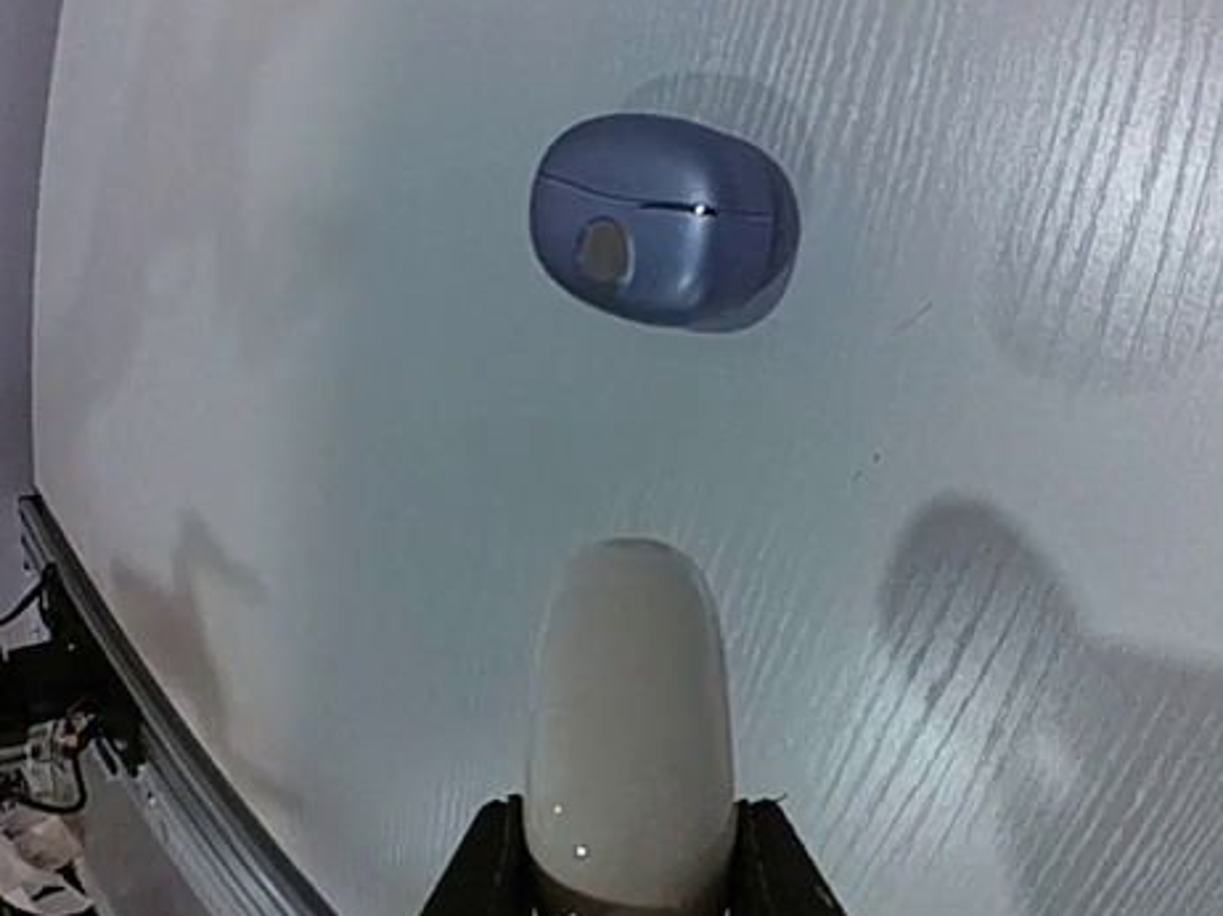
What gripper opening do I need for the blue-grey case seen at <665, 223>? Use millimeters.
45 mm

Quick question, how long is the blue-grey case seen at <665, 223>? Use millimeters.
64 mm

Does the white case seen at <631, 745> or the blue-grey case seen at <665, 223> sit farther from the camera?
The blue-grey case

